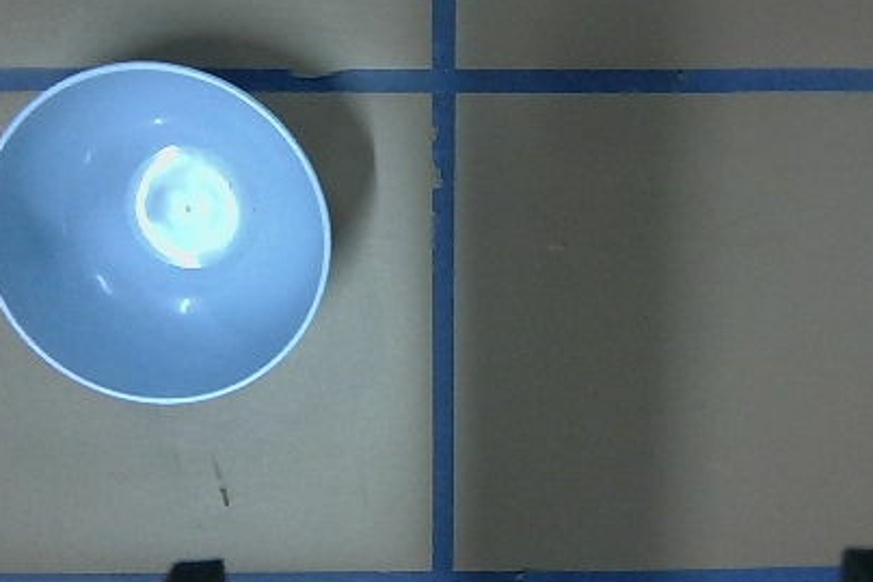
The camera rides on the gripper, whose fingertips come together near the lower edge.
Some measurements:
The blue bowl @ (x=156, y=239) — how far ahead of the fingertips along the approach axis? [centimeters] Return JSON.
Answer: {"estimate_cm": 28.2}
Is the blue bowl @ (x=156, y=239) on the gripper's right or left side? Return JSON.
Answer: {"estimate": "left"}
